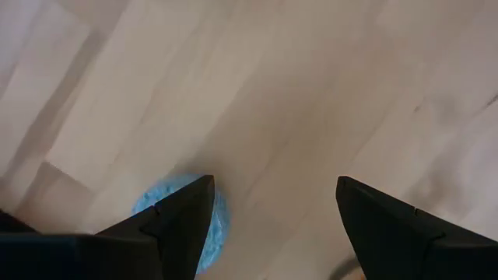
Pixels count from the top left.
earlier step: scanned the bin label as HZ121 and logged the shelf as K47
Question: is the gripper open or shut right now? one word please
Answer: open

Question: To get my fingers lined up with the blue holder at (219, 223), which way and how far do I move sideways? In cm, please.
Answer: left by 3.1

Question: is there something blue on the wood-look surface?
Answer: yes, there is

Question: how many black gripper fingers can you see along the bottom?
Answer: two fingers

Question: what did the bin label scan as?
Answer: the bin label scanned as HZ121.

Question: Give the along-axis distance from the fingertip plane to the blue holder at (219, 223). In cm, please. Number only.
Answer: 4.1

